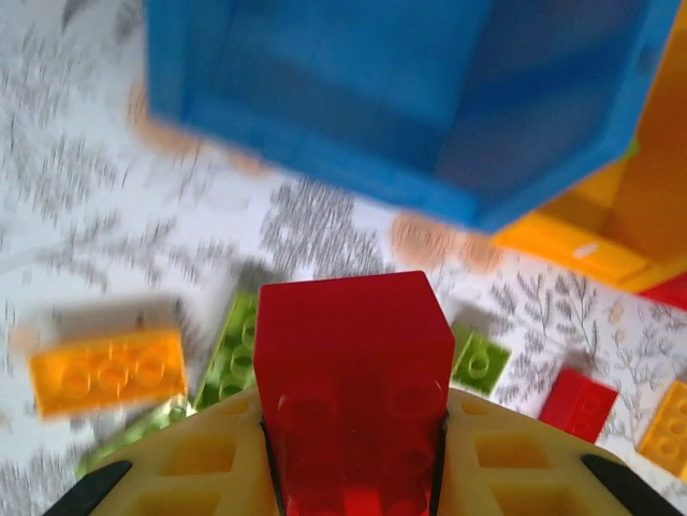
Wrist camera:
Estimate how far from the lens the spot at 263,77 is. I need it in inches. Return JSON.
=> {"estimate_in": 8.1}
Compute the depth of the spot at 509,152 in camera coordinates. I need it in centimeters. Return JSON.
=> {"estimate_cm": 17.7}
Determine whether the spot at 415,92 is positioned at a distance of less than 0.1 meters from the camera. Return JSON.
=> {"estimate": false}
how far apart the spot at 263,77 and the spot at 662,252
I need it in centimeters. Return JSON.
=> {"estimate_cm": 23.7}
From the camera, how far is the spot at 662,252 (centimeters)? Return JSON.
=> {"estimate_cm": 23.3}
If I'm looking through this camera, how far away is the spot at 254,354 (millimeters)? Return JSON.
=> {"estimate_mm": 66}
